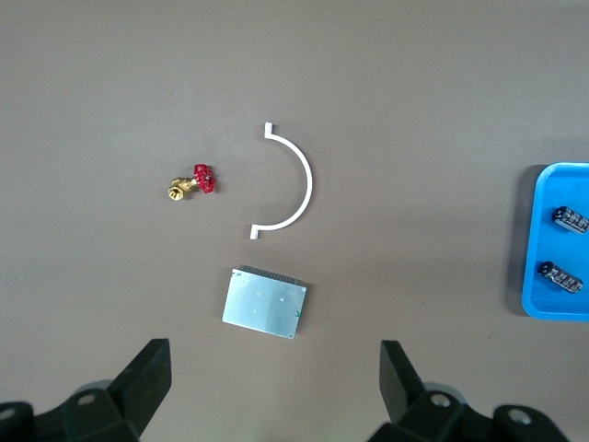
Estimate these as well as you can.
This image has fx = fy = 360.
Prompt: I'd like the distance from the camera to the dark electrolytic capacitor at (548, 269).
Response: ~59.2cm.

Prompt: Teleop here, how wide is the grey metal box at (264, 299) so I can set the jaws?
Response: ~13.0cm.

